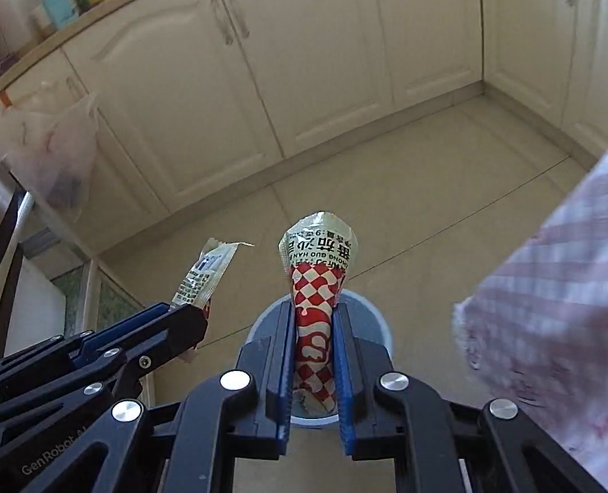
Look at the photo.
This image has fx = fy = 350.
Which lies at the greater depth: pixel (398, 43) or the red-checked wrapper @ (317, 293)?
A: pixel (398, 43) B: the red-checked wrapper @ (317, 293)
A
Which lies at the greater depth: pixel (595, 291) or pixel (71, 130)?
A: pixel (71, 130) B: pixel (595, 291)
A
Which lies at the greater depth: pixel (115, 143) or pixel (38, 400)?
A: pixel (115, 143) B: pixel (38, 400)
A
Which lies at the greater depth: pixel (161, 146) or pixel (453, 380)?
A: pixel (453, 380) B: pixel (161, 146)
B
